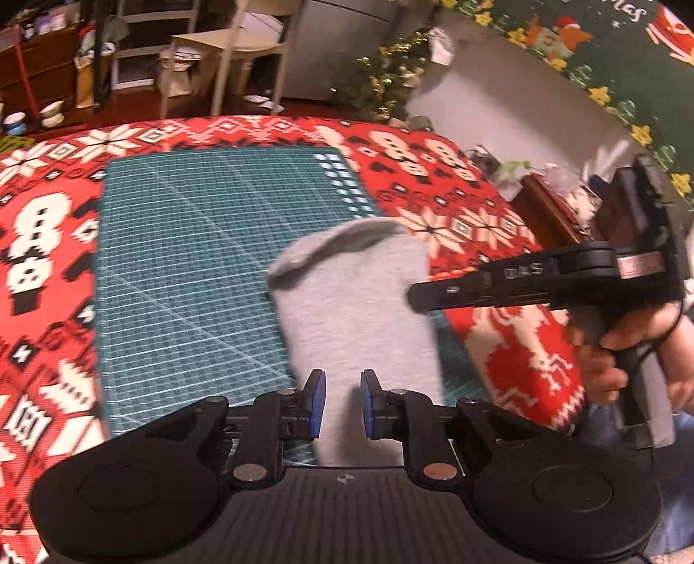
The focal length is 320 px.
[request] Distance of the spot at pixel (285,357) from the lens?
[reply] 8.9 inches
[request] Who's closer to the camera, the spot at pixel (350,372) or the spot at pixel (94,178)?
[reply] The spot at pixel (350,372)
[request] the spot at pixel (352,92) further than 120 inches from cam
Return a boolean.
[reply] False
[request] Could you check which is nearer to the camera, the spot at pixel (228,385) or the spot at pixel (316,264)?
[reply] The spot at pixel (228,385)
